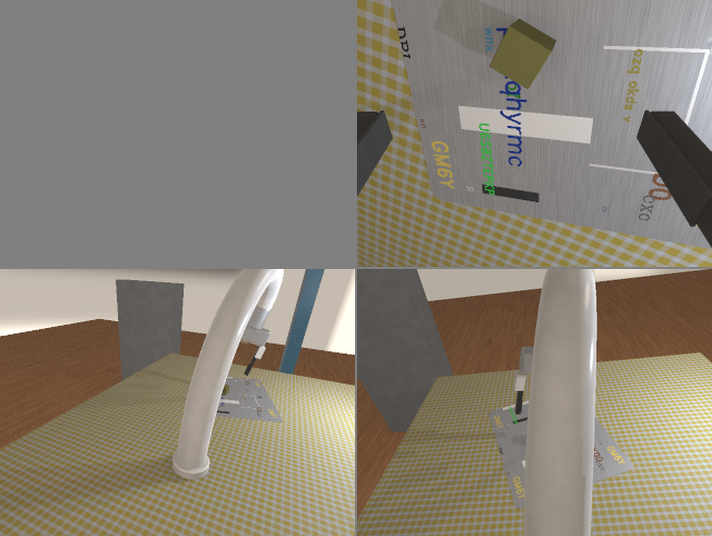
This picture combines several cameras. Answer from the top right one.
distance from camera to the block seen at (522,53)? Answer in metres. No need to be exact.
I'd say 0.17 metres.
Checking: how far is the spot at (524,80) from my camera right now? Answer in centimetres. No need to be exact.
The depth is 18 centimetres.
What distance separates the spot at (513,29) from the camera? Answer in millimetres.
160 millimetres.
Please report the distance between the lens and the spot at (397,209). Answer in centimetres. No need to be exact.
34 centimetres.
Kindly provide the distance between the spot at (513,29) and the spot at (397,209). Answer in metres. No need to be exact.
0.29 metres
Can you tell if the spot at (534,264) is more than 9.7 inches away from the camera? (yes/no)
Yes.
